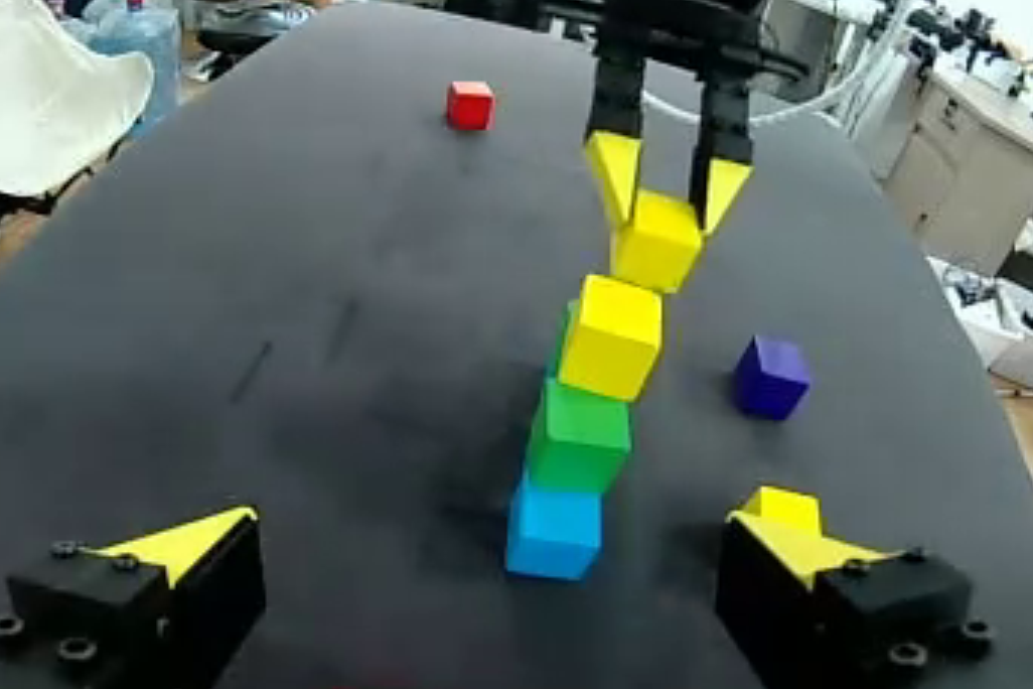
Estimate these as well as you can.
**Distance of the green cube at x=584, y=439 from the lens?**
~21.5 centimetres

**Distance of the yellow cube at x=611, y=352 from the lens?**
~21.9 centimetres

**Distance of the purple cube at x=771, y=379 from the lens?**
~30.5 centimetres

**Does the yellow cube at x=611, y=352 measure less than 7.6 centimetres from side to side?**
yes

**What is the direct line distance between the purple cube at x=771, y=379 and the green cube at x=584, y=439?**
~14.6 centimetres

